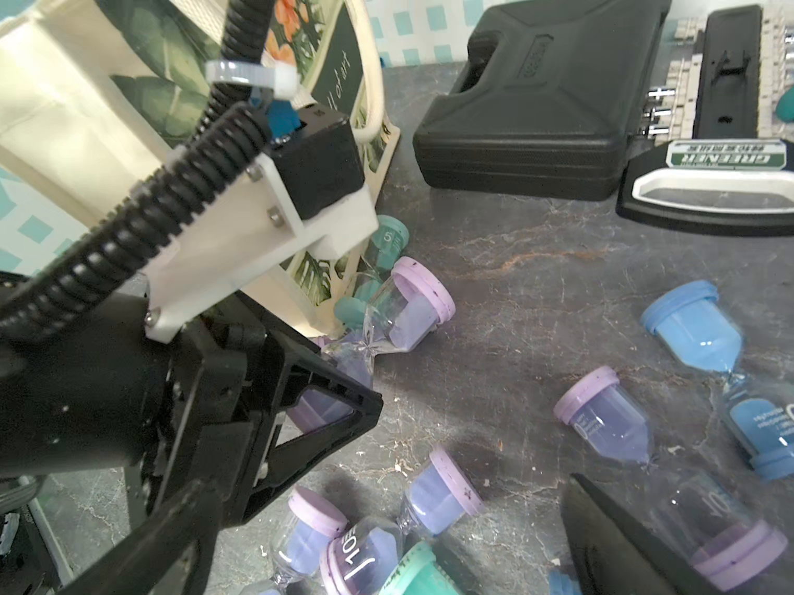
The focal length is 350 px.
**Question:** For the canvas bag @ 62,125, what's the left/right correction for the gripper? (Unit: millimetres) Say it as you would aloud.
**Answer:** One hundred ninety-nine millimetres left.

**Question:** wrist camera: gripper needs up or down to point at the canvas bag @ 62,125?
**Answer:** Up.

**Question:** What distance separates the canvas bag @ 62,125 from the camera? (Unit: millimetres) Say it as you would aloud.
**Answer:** Two hundred eight millimetres.

